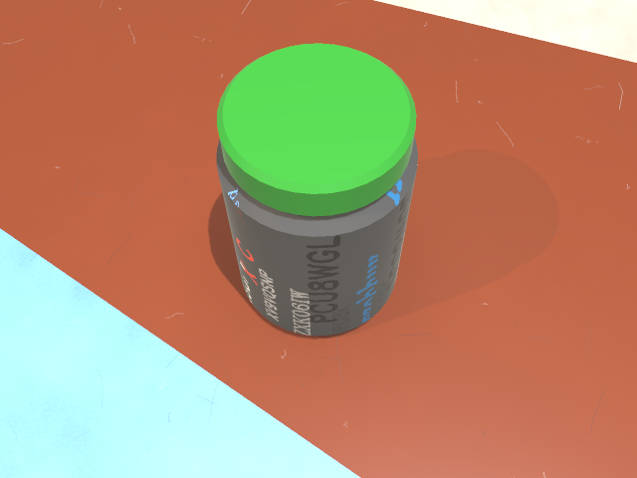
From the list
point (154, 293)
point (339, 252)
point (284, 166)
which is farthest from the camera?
point (154, 293)

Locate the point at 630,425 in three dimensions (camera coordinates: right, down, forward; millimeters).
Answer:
(115, 69, 247)

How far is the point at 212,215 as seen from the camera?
298 mm

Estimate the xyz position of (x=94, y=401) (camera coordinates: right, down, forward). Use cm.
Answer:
(-8.5, 6.1, 25.3)

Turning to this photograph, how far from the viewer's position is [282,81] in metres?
0.20

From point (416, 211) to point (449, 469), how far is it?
11.1cm

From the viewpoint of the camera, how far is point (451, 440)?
0.803ft

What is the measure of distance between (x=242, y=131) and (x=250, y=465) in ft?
0.40

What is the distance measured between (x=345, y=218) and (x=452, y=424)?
9.8 centimetres

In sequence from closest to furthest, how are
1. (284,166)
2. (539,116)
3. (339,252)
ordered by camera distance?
1. (284,166)
2. (339,252)
3. (539,116)

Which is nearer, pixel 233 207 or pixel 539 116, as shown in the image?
pixel 233 207

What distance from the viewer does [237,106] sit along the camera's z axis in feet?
0.66

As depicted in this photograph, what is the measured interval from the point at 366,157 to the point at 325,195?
16 millimetres

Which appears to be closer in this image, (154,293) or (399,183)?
(399,183)

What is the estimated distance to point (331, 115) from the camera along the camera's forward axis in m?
0.20

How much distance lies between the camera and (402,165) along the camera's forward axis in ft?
0.65

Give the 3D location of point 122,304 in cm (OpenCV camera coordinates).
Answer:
(-8.0, 2.7, 27.5)

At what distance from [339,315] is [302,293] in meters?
0.02

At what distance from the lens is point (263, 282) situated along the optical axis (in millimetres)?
237

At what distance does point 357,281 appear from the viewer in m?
0.23

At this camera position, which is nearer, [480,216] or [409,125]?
[409,125]

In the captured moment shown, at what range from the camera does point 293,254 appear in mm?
210

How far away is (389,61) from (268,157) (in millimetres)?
180
